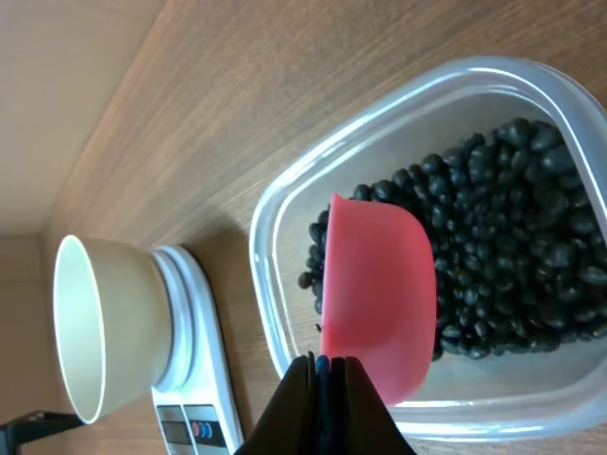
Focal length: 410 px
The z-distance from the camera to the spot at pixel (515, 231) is 0.15 m.
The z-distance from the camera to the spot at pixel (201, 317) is 0.37 m.
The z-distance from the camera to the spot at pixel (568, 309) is 0.14 m.
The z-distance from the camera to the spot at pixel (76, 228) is 0.77 m.
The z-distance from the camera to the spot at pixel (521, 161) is 0.14 m.
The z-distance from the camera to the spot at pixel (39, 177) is 0.77 m.
